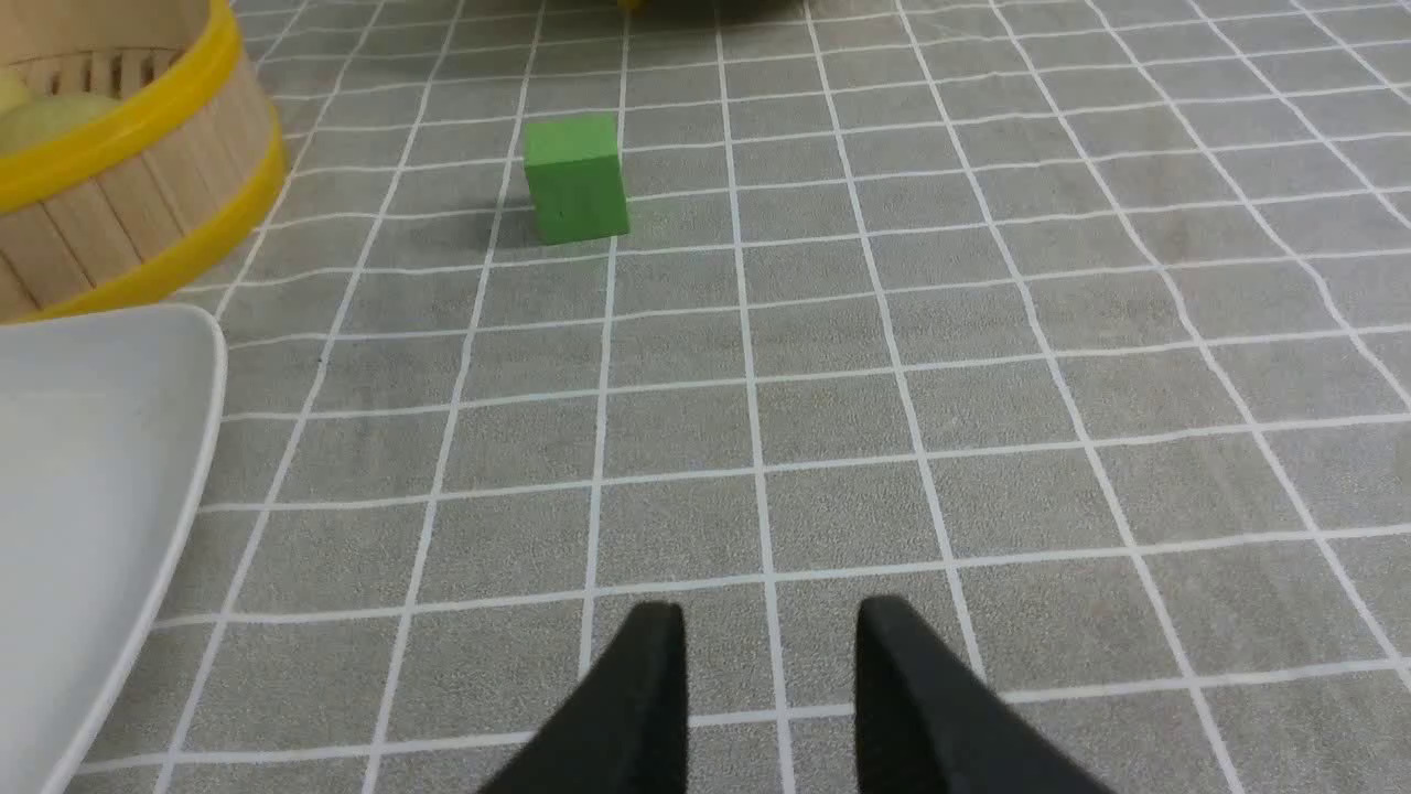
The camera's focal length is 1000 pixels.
Query: Is the 16 mm opening of the gripper wide enough for the cube near 572,175? Answer in JSON.
Result: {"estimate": false}
Query: From the plate near 88,497, is the cube near 572,175 down or up in the frame? Answer in JSON.
Result: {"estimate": "up"}
Query: To reach the cube near 572,175, which way would the basket near 109,208 need to slide across the image, right or left? Answer in JSON.
Result: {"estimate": "right"}
Query: is the basket near 109,208 down or up from the plate near 88,497 in the frame
Answer in JSON.
Result: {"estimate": "up"}
Query: Someone wants to drag the plate near 88,497 to the cube near 572,175. Do they drag it right or left in the picture? Answer in JSON.
Result: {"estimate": "right"}
